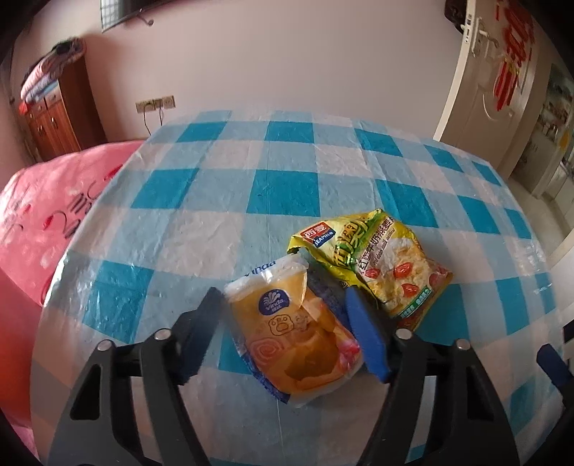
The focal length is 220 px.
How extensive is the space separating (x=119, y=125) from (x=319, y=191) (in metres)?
1.897

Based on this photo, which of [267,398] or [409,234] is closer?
[267,398]

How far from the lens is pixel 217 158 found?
0.207 metres

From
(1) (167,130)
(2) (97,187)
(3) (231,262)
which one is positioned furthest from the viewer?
(2) (97,187)

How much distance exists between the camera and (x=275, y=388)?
8.4 cm

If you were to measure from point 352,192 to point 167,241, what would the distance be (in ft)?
0.509

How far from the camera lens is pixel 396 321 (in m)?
0.095

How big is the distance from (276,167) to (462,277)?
19.2 centimetres

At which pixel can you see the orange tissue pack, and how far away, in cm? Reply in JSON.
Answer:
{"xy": [287, 333], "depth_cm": 10.0}

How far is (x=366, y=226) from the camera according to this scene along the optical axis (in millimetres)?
118

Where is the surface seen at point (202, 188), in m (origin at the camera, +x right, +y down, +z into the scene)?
(-0.070, -0.039, 0.179)

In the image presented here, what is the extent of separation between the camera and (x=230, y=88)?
1052 millimetres

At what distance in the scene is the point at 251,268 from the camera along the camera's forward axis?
0.136 metres

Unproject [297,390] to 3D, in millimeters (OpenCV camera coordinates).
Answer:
(6, 73, 83)

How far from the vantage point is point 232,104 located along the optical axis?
113.8cm

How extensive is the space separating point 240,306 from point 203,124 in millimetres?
254

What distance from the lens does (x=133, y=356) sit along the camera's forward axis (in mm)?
60

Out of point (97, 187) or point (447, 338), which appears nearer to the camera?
point (447, 338)
